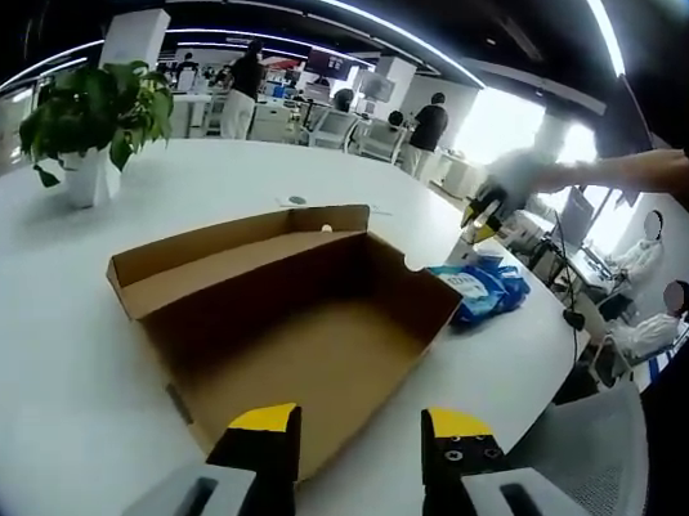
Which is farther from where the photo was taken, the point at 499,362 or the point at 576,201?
the point at 576,201

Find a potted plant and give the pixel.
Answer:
[93,130]

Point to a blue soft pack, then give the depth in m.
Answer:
[484,290], 0.431 m

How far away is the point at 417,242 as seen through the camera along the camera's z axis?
0.607m

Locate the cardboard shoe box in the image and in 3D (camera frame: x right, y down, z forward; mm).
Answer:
(283, 323), at (-70, 74, 299)

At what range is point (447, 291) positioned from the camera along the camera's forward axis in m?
0.301

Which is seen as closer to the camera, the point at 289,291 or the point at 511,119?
the point at 289,291

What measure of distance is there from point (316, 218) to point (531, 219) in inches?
85.52

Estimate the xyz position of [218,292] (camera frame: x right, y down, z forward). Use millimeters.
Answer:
(-112, 29, 220)

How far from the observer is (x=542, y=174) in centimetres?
36.3

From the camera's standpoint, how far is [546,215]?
2.947m

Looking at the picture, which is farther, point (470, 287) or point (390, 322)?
point (470, 287)

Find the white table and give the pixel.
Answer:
(40, 336)

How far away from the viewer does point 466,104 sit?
13.647 ft

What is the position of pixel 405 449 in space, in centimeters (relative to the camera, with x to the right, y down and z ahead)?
(5.6, 18.4, 20.9)

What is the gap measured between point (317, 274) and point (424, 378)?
7.09 inches

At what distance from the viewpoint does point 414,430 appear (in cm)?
23.0

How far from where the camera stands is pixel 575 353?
0.432m

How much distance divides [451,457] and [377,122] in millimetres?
3232

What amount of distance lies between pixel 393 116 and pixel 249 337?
3.043 metres

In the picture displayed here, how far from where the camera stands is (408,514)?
151 mm
